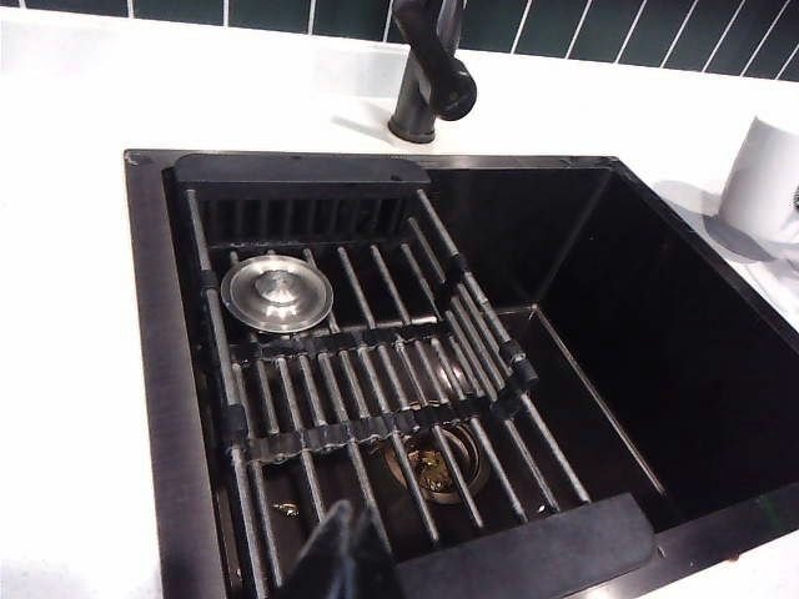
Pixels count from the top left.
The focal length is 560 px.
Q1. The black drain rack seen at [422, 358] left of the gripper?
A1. Nope

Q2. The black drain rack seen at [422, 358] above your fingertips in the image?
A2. Yep.

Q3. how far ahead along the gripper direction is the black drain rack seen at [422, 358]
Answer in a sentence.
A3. Along the gripper's pointing direction, the black drain rack seen at [422, 358] lies ahead of the fingertips by 30.8 cm.

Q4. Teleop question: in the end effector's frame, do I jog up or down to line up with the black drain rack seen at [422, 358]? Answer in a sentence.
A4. In the gripper frame, pointing straight at the black drain rack seen at [422, 358] requires the gripper to move down.

